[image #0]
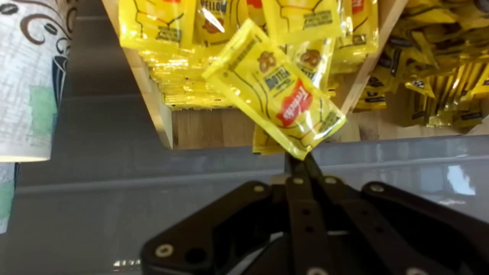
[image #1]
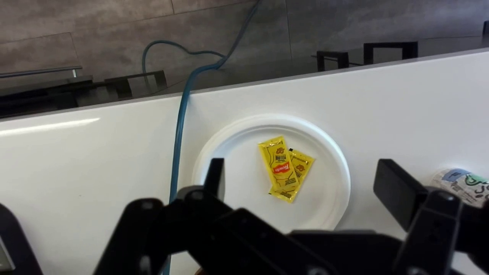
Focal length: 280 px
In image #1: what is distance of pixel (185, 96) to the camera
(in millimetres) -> around 374 mm
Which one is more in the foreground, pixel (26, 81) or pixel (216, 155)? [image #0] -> pixel (26, 81)
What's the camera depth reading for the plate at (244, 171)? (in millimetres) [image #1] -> around 417 mm
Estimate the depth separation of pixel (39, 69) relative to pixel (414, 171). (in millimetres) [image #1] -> around 884 mm
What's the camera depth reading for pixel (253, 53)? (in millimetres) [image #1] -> around 1212 mm
